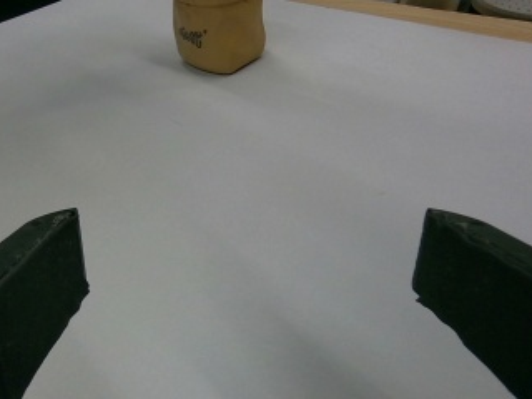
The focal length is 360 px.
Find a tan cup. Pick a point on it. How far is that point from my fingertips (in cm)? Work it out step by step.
Where the fingertips would meet: at (244, 220), depth ≈ 11.2 cm
Tan cup: at (220, 29), depth ≈ 29.2 cm
Ahead = object depth - fingertip depth = 29.2 - 11.2 = 18.0 cm
Right of the fingertips ≈ -0.5 cm
Down from the fingertips ≈ -14.4 cm
Total distance = sqrt(ahead^2 + right^2 + down^2) = sqrt(18.0^2 + (-0.5)^2 + (-14.4)^2) = 23.1 cm
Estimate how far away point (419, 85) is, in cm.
26.8
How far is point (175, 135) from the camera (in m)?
0.266
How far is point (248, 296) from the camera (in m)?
0.165
